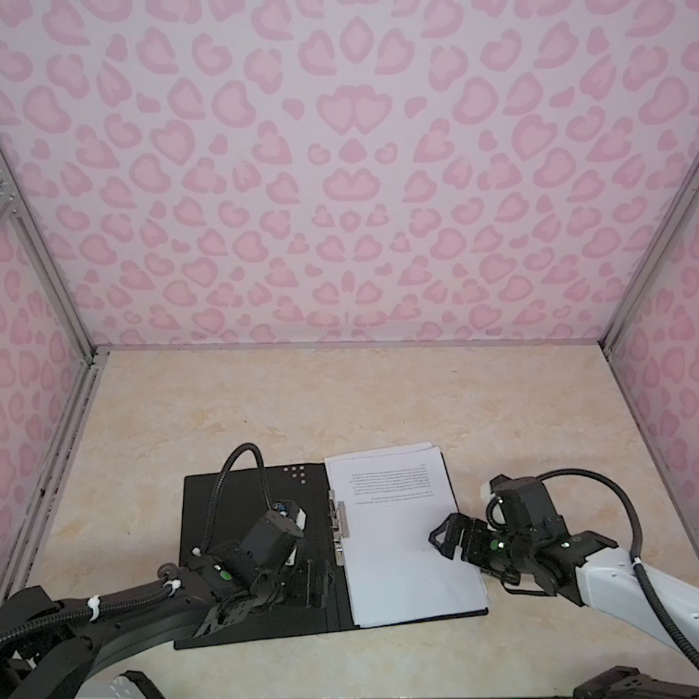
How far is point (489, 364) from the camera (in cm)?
120.5
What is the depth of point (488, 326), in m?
1.237
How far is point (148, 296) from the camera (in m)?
1.160
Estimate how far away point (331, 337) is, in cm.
126.0
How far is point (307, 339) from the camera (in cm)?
126.8
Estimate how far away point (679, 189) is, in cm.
97.9
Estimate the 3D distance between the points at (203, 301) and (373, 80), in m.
0.545
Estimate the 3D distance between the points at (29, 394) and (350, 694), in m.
0.798
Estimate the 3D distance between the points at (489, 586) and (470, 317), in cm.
58.7
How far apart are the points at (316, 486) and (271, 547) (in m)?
0.334
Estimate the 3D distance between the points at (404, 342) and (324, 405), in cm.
25.9
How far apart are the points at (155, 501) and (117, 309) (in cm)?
44.9
